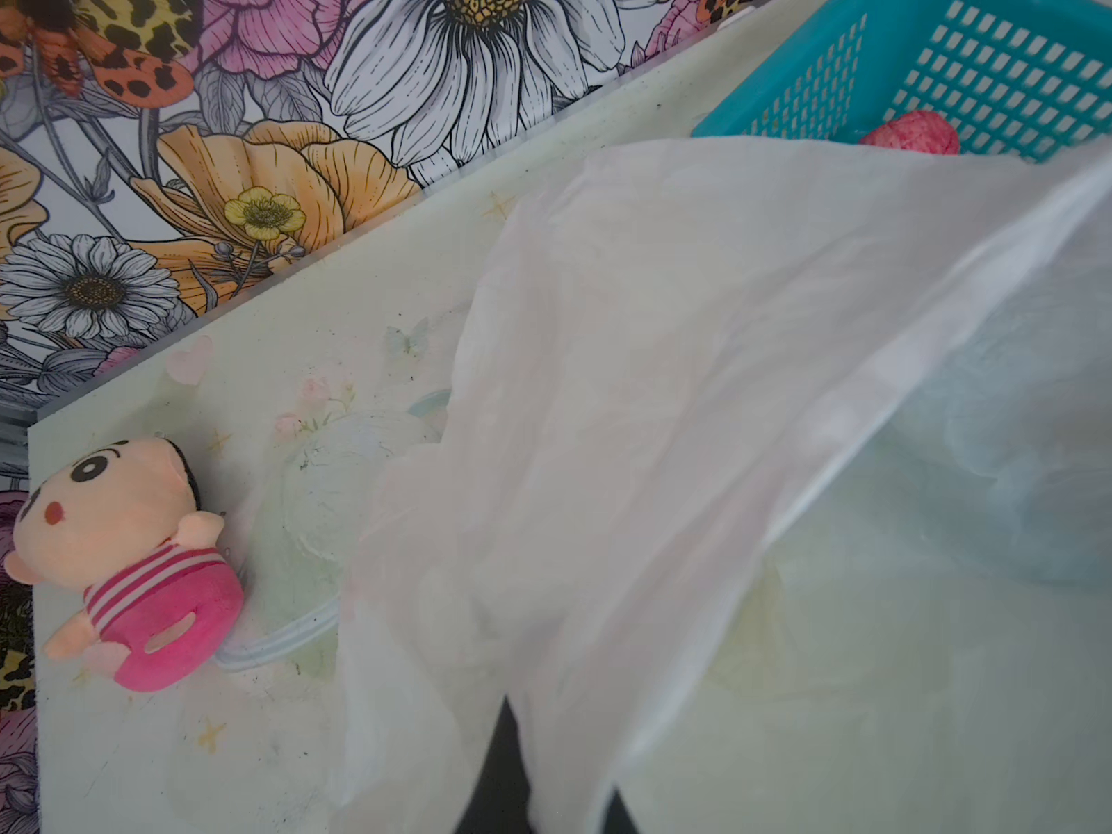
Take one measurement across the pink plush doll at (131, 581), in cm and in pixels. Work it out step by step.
Physical size ~ 16.6 cm
Endpoints: (76, 462), (178, 680)
Size in the image = sqrt((178 - 76)**2 + (680 - 462)**2) = 241 px
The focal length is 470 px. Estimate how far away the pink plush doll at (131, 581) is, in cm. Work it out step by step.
Depth = focal length * physical size / size in the image = 470 * 16.6 / 241 = 32.4 cm
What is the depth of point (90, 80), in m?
0.313
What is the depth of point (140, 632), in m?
0.318
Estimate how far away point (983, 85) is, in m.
0.325
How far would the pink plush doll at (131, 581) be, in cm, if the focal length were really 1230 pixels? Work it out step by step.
Depth = focal length * physical size / size in the image = 1230 * 16.6 / 241 = 84.7 cm
